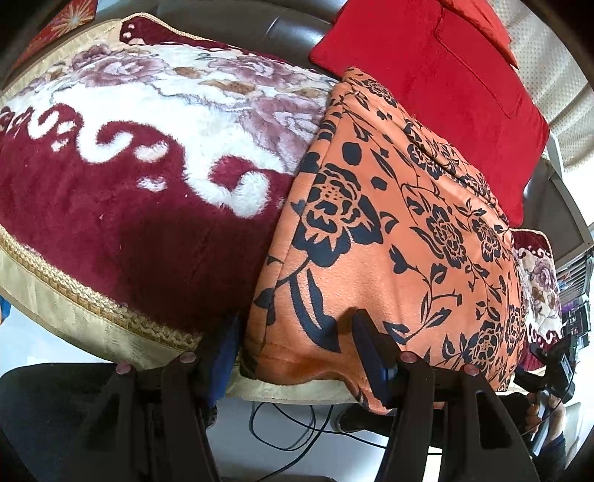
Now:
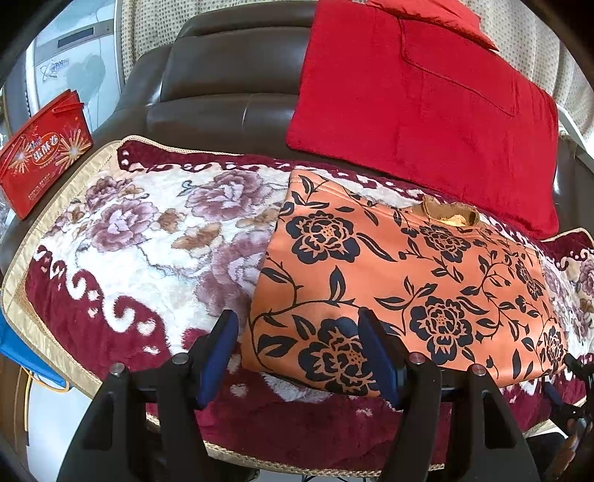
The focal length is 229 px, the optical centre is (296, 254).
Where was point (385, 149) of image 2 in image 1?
[397, 93]
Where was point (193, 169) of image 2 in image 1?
[208, 49]
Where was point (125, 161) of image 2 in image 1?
[128, 34]
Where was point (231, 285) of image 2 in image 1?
[282, 128]
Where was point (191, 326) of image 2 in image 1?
[231, 153]
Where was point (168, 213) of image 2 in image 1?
[185, 68]
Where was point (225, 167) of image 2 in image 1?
[248, 54]
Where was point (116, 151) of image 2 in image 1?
[121, 23]
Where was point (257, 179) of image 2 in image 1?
[286, 69]
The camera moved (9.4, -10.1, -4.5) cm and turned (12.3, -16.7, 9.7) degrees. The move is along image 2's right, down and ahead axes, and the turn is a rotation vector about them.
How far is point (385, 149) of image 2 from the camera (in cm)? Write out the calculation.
Same point in image 1: (397, 93)
Lens distortion: too large to triangulate
Estimated depth: about 44.1 cm
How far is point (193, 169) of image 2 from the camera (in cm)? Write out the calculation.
Same point in image 1: (208, 49)
Lens distortion: too large to triangulate
Estimated depth: about 42.2 cm
